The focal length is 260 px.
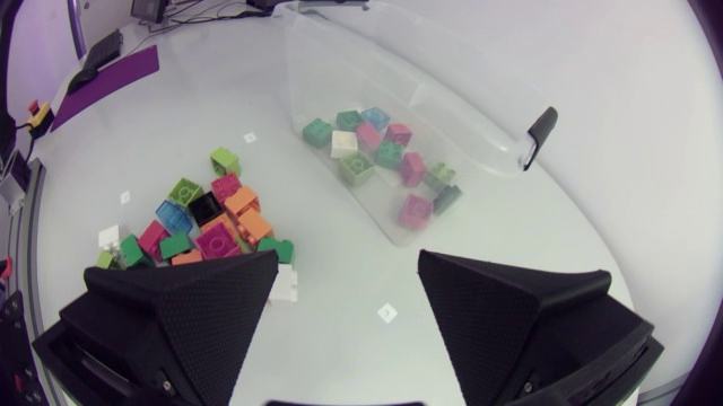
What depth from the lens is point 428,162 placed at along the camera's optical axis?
0.172 metres

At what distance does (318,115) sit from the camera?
0.904 feet

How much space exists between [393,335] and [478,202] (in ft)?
0.731

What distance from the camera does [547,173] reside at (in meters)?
0.431

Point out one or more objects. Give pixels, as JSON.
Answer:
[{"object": "container", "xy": [453, 102]}]

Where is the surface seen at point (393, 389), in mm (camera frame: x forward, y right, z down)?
(180, 39, 182)

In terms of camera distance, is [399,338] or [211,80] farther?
[211,80]

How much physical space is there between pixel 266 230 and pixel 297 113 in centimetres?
16.6

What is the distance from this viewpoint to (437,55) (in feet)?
0.937

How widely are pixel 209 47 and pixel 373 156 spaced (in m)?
0.584

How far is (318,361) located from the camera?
18.8 cm

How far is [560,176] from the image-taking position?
0.422 m

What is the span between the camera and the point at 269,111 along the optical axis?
377 mm

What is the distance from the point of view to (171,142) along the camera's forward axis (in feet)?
1.005

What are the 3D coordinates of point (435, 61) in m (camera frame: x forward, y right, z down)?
(0.291, 0.109, -0.167)

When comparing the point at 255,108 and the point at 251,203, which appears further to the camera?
the point at 255,108

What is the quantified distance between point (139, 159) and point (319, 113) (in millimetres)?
275

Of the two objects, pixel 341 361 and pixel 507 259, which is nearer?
pixel 341 361
